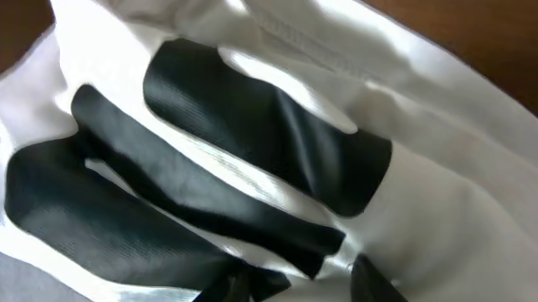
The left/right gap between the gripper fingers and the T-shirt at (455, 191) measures 4.7cm right.
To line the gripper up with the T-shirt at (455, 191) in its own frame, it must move 2.6cm up.
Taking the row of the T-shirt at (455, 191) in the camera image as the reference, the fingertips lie below it.
